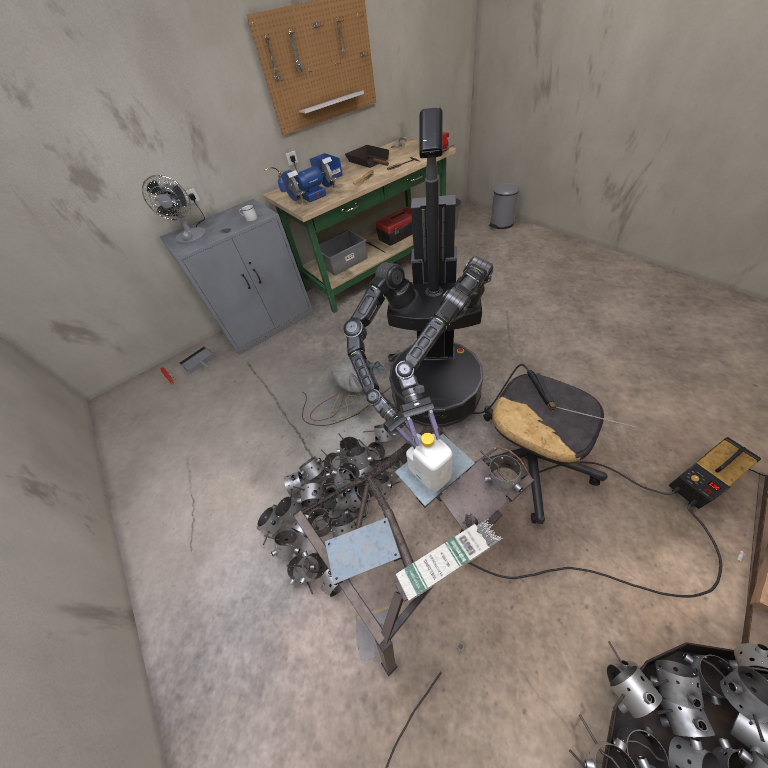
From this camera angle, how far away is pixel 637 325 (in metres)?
2.521

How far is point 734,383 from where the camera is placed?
6.932 ft

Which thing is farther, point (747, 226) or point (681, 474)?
point (747, 226)

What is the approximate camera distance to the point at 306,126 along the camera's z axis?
2.614m

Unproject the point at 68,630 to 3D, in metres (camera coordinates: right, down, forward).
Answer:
(-1.242, 0.970, 1.337)

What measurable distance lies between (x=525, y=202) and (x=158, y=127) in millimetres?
3255

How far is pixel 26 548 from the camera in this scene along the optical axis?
1399mm

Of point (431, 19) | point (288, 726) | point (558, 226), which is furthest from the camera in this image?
point (558, 226)

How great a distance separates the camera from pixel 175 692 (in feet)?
4.907

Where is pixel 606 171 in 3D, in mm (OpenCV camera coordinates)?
(1871, -1787, 2856)

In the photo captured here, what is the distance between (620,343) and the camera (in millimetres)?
2432

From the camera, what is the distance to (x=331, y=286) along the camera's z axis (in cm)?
292.3

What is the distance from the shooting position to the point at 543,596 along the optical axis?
60.91 inches

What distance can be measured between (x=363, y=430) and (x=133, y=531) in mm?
1470

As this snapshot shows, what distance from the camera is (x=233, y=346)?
2.793 m

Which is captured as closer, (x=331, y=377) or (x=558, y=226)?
(x=331, y=377)

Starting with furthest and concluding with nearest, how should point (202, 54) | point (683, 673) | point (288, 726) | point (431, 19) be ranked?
point (431, 19), point (202, 54), point (288, 726), point (683, 673)

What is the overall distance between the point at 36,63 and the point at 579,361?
3.519 meters

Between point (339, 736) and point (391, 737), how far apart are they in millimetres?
207

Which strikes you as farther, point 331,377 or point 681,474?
point 331,377

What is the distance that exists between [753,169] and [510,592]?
3053 millimetres

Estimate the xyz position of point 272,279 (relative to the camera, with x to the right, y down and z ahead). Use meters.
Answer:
(-0.879, -0.824, 2.678)

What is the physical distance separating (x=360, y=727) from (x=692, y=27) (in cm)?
415.1
